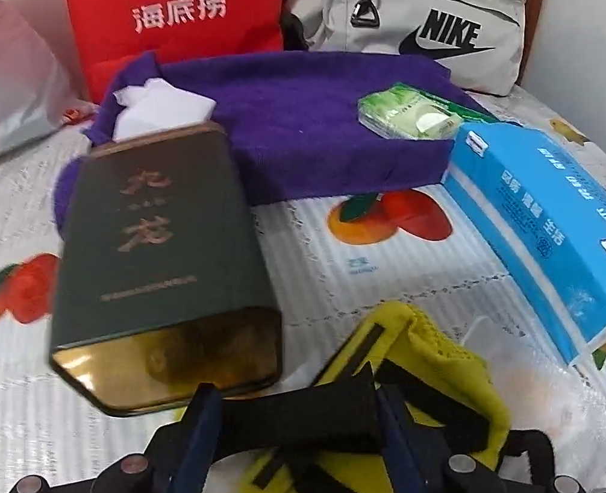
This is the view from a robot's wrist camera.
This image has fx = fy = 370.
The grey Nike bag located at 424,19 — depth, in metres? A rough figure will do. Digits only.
0.36
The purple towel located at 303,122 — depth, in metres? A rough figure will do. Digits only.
0.31
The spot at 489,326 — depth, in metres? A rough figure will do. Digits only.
0.18
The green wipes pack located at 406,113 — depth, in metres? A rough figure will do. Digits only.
0.27
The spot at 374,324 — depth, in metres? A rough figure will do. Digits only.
0.14
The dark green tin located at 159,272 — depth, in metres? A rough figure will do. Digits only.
0.11
